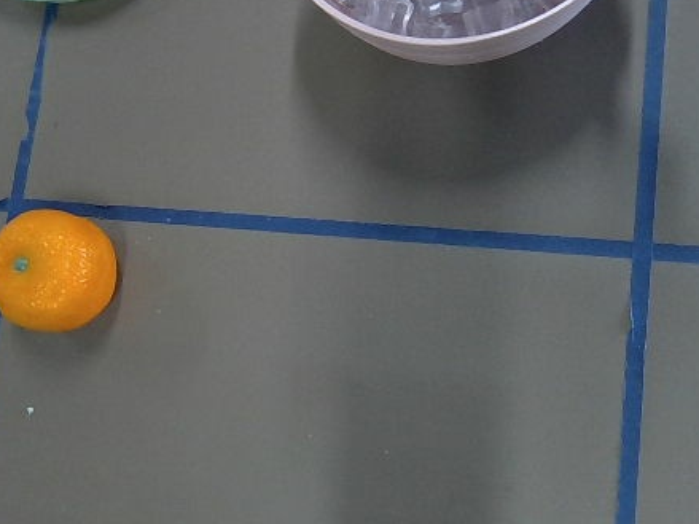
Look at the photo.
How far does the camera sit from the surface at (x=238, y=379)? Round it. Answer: Approximately 44 centimetres
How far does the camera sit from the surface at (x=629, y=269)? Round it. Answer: Approximately 40 centimetres
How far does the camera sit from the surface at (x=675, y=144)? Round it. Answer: Approximately 41 centimetres
